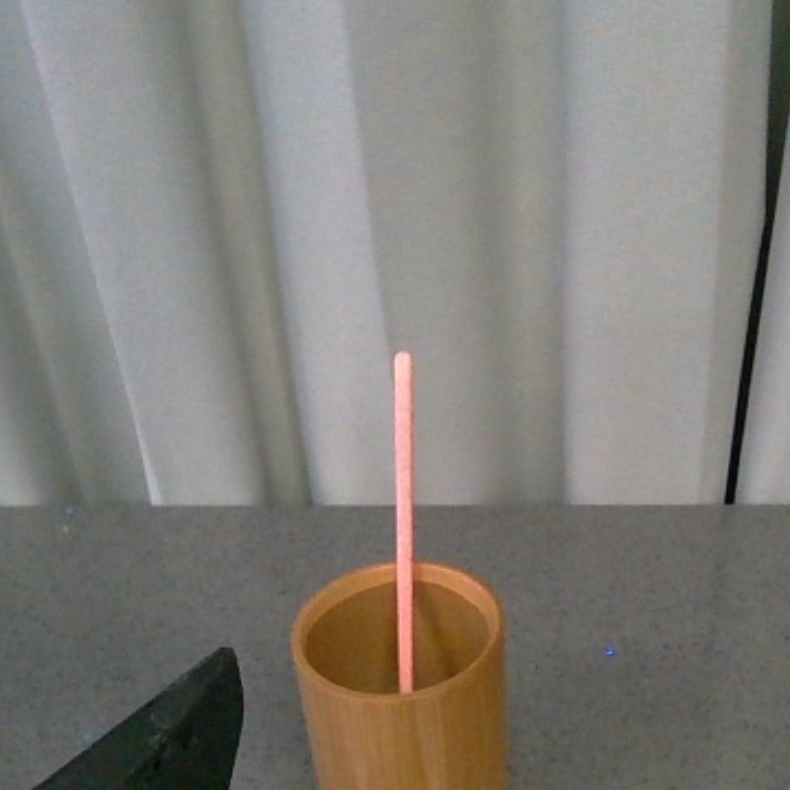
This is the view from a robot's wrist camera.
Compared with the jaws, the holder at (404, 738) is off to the left.
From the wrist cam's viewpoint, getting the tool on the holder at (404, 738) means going down.
